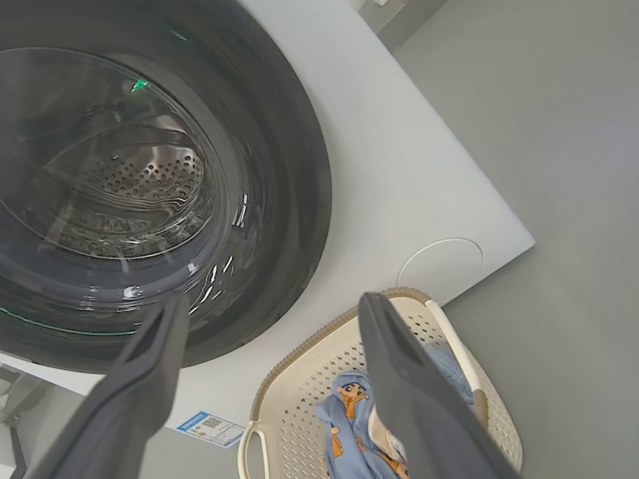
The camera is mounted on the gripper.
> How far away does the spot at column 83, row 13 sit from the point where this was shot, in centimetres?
It's about 30.5 cm away.
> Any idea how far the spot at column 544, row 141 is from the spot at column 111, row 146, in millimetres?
Roughly 610 mm in a straight line.
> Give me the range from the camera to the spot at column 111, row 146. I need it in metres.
That's 0.431 m.
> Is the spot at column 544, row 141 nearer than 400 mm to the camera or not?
no
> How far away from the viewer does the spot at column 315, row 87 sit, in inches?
16.0 in, roughly.
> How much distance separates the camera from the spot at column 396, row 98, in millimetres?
Looks like 428 mm.
